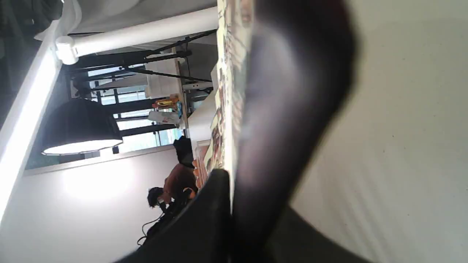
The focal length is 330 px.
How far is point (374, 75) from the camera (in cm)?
32.5
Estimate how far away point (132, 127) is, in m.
4.586
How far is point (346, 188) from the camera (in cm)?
41.1
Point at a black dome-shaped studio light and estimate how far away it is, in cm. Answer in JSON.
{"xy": [78, 126], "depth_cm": 318.4}
